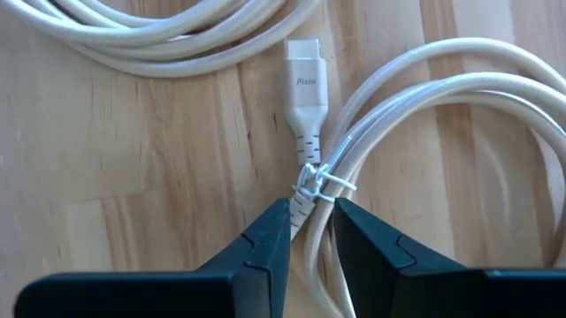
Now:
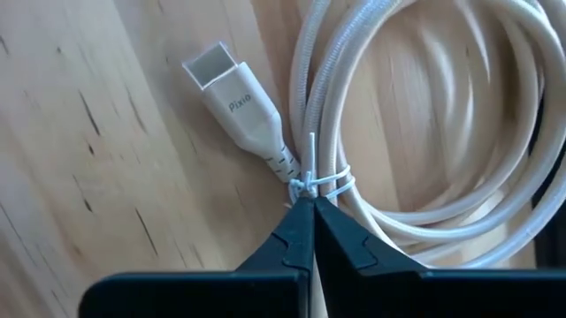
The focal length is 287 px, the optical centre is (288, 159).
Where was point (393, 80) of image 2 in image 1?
[551, 185]
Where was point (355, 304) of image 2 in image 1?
on the gripper
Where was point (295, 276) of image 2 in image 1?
on the gripper
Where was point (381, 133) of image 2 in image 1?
[533, 231]
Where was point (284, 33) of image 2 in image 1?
[456, 138]
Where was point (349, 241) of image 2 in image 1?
on the gripper
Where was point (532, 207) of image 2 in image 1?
out of view
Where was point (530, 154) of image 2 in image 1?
out of view
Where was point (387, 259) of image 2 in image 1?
on the gripper
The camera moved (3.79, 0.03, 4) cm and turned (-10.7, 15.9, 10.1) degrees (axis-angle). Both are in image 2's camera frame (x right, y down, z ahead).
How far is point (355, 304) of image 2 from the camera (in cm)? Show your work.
Same point in image 1: it moves with the camera, so can't triangulate
Depth ≈ 6.0 cm
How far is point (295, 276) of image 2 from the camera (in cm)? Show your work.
Same point in image 1: it moves with the camera, so can't triangulate
Depth ≈ 3.5 cm
